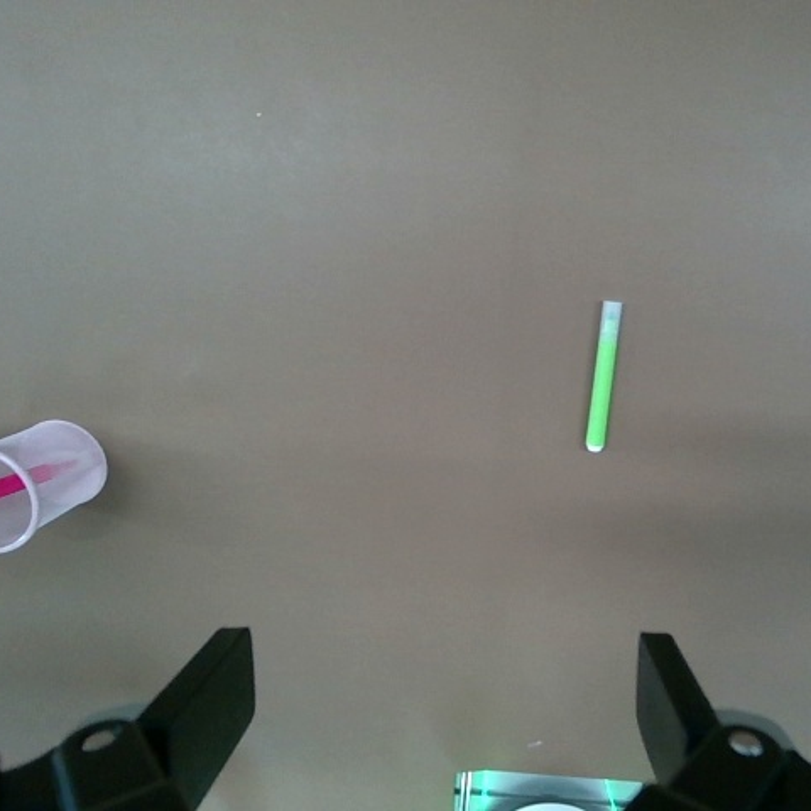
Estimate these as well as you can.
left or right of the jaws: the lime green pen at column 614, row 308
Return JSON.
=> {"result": "right"}
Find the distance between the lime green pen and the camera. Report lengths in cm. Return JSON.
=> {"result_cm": 54.7}
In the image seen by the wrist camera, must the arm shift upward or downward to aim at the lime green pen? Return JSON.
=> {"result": "up"}
